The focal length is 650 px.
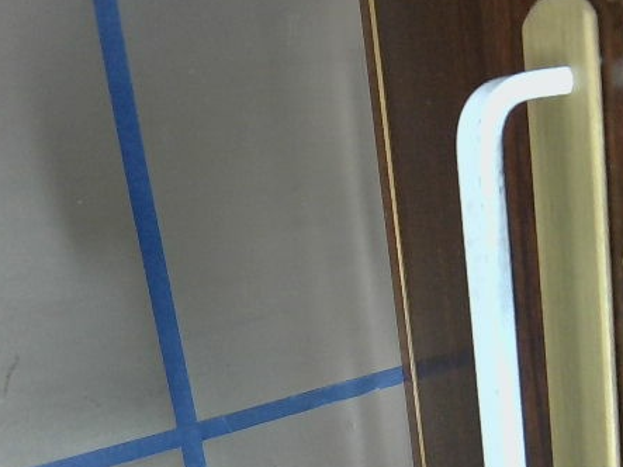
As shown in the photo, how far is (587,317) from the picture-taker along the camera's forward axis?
18.7 centimetres

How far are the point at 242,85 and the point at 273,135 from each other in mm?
28

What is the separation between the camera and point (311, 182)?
328 mm

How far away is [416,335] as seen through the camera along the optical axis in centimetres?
33.0

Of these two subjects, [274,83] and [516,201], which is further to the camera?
[274,83]

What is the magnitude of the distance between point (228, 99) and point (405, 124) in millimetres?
84

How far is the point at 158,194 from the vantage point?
305 mm

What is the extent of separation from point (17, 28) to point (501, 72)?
0.199 metres

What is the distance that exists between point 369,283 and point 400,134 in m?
0.081

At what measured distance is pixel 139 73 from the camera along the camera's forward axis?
29.7 centimetres

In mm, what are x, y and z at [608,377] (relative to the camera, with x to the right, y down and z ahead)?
(85, 41, 183)

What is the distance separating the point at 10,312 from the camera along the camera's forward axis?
0.289m

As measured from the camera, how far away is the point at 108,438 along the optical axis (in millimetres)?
308

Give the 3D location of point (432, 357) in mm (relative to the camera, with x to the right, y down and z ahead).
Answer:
(60, 62, 319)

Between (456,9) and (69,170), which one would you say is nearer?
(456,9)

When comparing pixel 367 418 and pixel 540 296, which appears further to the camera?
pixel 367 418

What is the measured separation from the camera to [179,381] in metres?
0.316

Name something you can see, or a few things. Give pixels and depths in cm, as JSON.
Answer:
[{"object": "dark-fronted drawer", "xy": [436, 196], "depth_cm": 28.7}]
